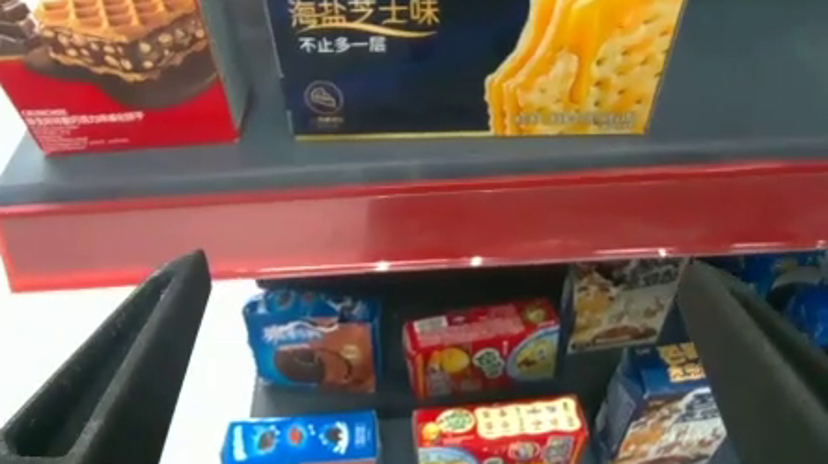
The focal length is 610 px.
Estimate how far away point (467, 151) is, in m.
0.268
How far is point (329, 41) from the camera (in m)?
0.240
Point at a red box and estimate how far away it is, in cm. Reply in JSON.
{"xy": [480, 349], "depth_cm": 60.8}
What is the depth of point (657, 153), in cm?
26.4
